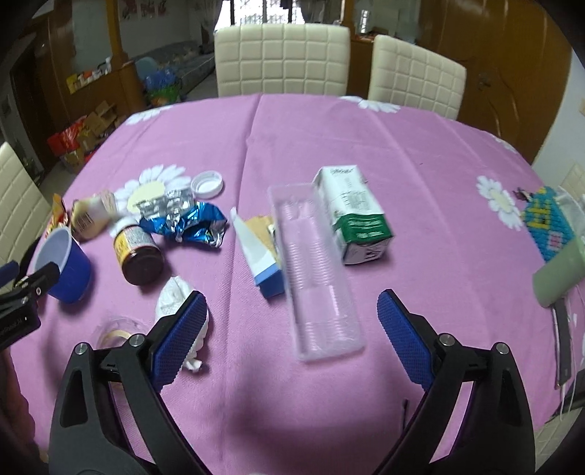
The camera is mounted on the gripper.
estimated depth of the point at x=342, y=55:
488 mm
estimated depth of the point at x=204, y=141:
332 mm
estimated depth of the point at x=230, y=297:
184 mm
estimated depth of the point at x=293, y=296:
187 mm
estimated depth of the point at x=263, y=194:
258 mm
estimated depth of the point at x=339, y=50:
478 mm
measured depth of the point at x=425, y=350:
62 mm
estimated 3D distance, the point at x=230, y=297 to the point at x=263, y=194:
127 mm
